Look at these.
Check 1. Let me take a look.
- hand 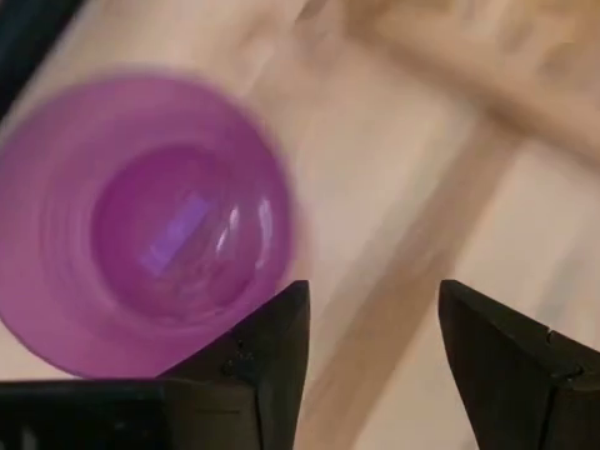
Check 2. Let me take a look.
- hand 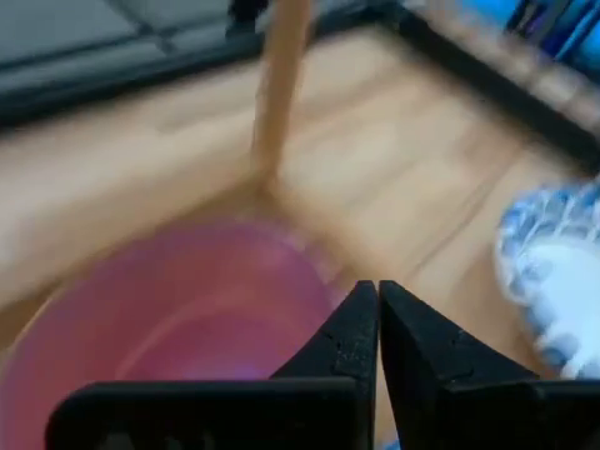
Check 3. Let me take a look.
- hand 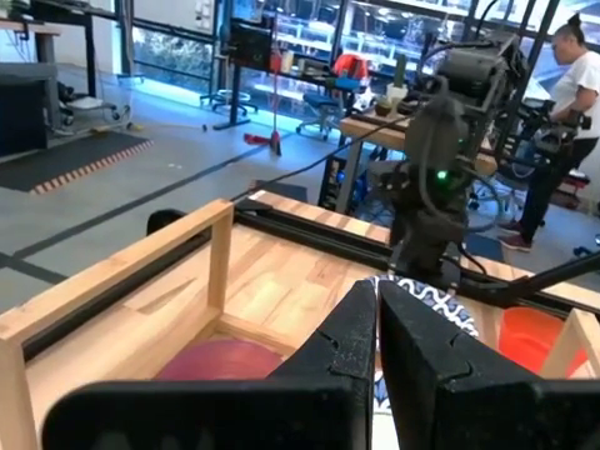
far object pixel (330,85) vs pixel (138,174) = pixel (330,85)
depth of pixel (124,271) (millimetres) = 316
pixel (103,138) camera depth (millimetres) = 3857
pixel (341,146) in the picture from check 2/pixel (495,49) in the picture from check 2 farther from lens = pixel (495,49) in the picture from check 2
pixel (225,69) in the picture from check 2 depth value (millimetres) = 377
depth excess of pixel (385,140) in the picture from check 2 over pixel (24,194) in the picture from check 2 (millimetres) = 101
